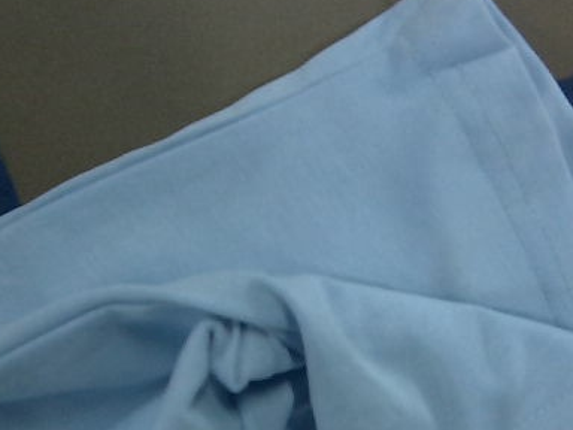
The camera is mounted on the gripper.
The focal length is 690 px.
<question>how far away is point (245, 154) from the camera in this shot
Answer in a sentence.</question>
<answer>The depth is 183 millimetres.</answer>
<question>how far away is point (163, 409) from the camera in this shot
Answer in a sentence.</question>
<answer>The depth is 164 millimetres.</answer>
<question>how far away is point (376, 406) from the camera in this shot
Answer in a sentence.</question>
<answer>The depth is 164 millimetres.</answer>
